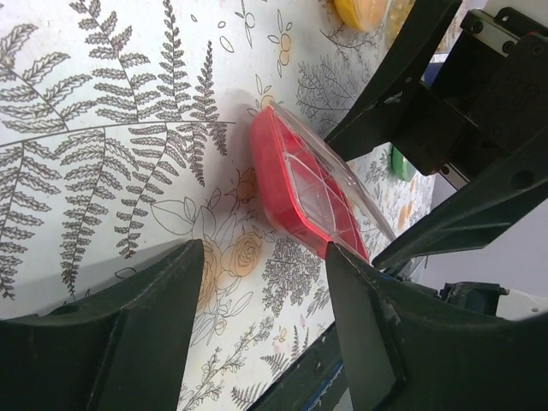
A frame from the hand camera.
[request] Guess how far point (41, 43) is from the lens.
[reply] 9cm
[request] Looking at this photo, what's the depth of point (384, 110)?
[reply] 21cm
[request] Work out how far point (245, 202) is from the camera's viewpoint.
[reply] 18cm
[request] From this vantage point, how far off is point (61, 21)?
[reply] 9cm
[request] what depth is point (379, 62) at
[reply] 30cm
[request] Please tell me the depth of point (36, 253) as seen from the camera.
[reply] 10cm
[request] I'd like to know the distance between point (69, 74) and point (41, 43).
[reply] 1cm
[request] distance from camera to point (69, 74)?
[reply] 10cm
